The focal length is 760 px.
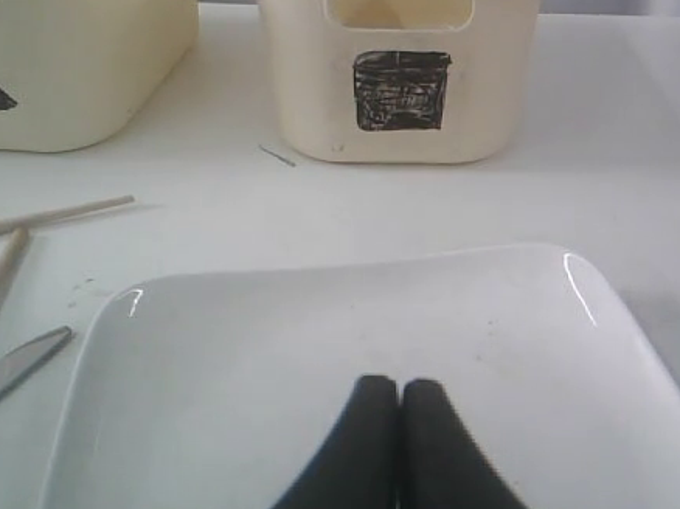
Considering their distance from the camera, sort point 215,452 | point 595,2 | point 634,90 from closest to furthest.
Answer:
point 215,452 → point 634,90 → point 595,2

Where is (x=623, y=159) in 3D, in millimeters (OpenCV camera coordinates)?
(187, -63, 491)

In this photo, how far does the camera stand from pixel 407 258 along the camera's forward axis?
1.311 ft

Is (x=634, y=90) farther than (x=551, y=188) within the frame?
Yes

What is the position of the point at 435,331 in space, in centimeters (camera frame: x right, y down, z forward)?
(4.6, 3.7, 36.7)

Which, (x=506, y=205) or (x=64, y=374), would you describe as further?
(x=506, y=205)

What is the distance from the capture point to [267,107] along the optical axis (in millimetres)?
558

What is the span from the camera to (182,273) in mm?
414

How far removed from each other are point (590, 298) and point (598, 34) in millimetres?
358

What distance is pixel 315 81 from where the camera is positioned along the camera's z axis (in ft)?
1.469

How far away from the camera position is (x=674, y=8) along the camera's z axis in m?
0.750

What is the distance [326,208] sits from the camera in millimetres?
458

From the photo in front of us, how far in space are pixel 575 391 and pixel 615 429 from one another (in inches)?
0.94

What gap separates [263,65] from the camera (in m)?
0.613

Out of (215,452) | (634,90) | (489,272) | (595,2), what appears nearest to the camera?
(215,452)

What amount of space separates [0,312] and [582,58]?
1.526 feet

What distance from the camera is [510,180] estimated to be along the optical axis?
476mm

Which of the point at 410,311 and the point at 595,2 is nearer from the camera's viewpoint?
the point at 410,311

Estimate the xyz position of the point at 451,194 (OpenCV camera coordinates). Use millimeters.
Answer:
(68, -37, 466)

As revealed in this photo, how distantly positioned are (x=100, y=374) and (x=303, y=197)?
0.168m

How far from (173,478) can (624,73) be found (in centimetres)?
46.2

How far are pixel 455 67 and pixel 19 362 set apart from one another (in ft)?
0.890

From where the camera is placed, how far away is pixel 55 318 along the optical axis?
0.390m
